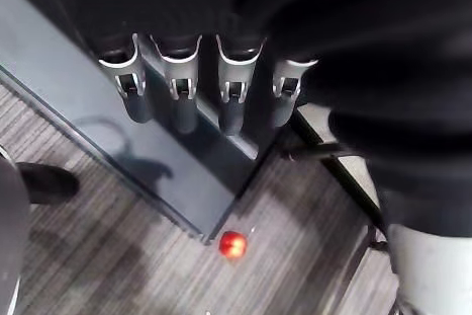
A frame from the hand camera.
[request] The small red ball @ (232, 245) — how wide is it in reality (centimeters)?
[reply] About 6.1 centimetres.
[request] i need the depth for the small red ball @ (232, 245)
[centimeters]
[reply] About 65.7 centimetres.
